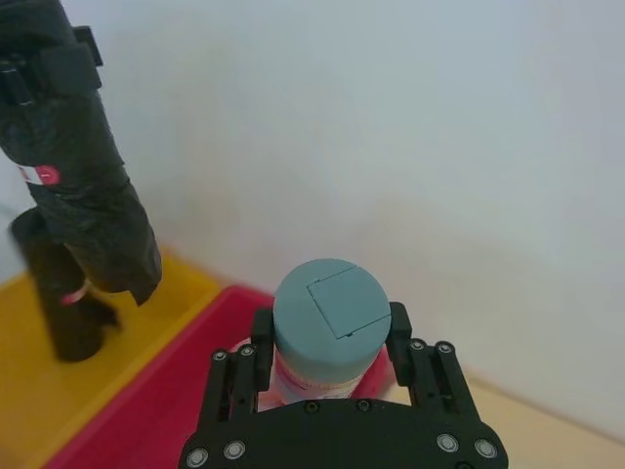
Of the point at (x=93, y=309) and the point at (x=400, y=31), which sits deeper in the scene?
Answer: The point at (x=93, y=309).
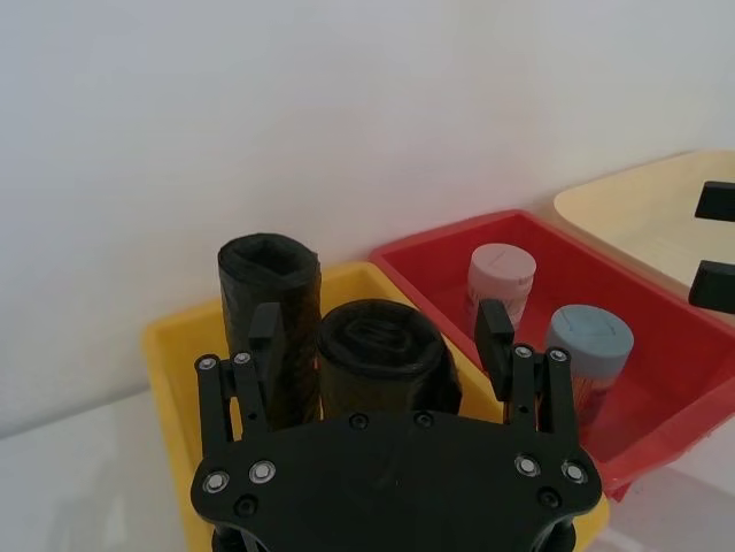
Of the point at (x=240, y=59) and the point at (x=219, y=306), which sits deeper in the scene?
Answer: The point at (x=219, y=306).
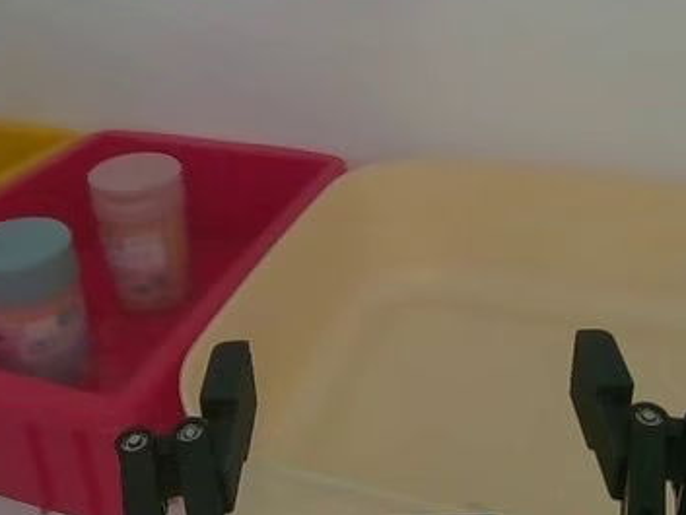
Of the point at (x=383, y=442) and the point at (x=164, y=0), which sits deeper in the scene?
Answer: The point at (x=164, y=0).
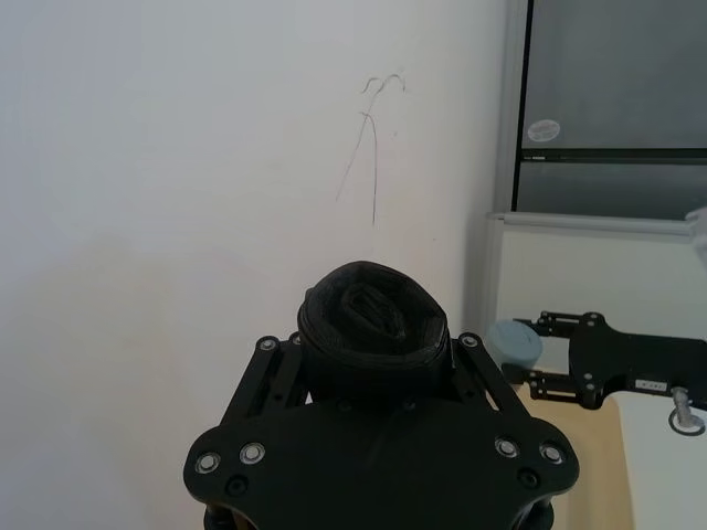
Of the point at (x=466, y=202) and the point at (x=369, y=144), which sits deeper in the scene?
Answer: The point at (x=466, y=202).
